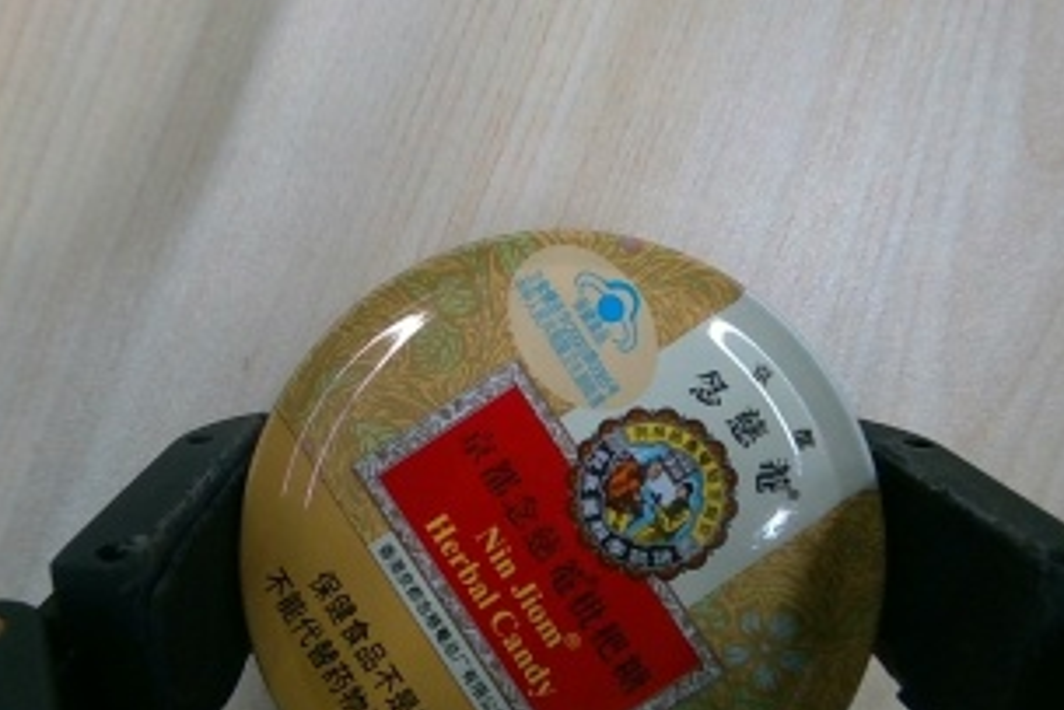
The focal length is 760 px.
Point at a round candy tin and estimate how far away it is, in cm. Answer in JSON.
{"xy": [565, 508], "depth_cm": 7.3}
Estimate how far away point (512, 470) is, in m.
0.073
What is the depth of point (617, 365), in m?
0.074
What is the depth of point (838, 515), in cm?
7.4
